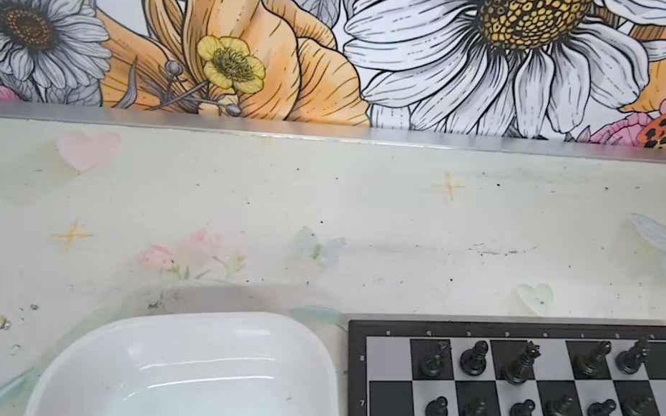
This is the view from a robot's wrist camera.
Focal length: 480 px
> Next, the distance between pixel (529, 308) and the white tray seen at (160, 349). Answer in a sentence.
They're about 28.7 centimeters apart.
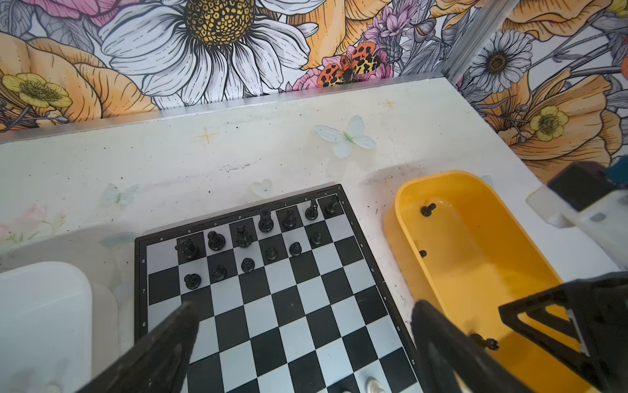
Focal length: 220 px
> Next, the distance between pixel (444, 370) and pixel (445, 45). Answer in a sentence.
They're about 67.4 centimeters apart.
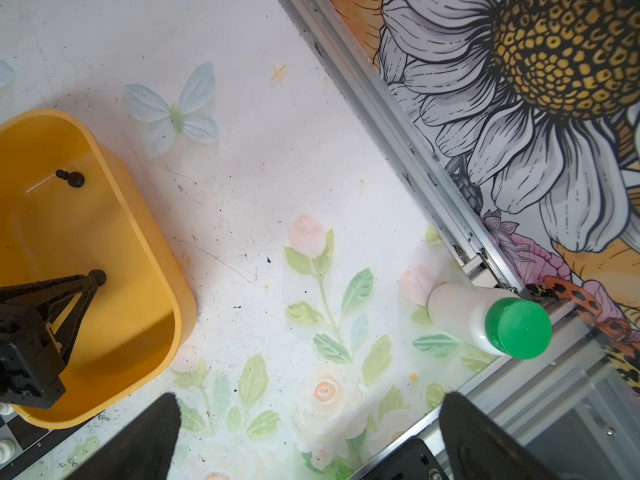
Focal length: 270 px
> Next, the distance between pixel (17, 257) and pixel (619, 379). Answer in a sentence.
They're about 66.9 centimeters apart.
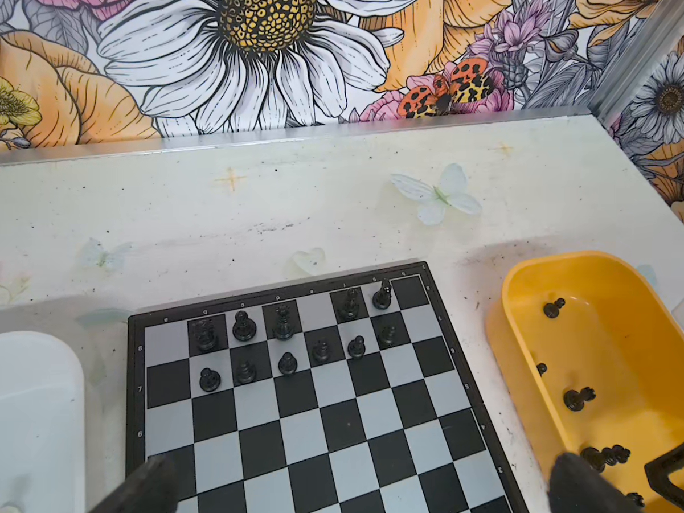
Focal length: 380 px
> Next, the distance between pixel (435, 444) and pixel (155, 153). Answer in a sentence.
They're about 42.0 centimeters apart.
